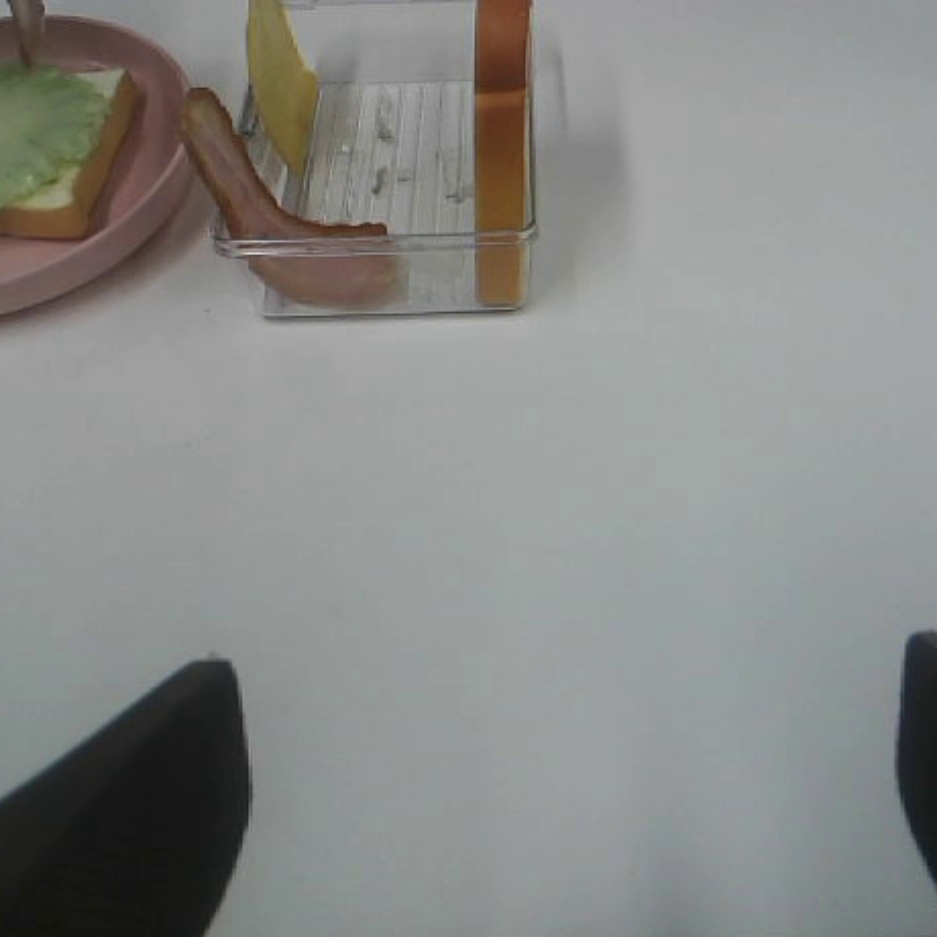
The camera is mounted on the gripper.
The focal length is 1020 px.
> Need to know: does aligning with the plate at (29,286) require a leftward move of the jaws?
yes
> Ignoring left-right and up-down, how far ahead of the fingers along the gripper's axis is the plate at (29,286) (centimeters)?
Approx. 34.1cm.
